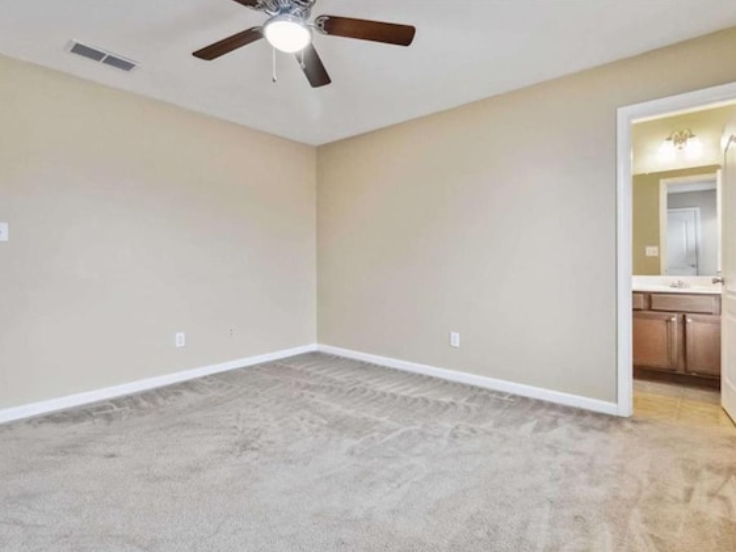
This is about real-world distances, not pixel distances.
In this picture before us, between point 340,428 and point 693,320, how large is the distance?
3195 mm

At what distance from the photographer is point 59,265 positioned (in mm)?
2964

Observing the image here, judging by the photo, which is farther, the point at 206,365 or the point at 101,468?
the point at 206,365

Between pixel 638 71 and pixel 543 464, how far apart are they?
2.56m

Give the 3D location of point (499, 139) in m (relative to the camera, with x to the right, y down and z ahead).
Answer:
(1.06, -1.11, 3.44)

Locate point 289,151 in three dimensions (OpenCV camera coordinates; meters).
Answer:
(-0.88, -1.39, 4.61)

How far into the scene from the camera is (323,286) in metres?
4.86

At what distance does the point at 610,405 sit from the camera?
2.93 metres

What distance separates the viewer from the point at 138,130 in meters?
3.36

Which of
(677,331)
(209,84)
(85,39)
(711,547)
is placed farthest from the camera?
(677,331)

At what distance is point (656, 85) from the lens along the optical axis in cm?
275

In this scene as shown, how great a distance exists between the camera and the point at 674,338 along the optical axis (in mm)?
3762

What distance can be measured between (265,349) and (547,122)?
10.9ft

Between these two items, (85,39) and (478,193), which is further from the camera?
(478,193)

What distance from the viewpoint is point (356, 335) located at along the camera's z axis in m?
4.55

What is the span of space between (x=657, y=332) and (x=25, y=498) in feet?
15.2

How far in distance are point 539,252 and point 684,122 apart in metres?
2.17

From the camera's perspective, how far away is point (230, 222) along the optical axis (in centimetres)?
405

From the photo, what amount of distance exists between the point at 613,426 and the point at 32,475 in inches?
130

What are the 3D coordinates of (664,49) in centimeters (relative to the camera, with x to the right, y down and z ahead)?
(188, -144, 271)

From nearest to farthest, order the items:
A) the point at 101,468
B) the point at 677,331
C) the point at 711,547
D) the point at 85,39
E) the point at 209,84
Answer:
the point at 711,547 < the point at 101,468 < the point at 85,39 < the point at 209,84 < the point at 677,331

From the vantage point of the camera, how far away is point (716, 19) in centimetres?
241
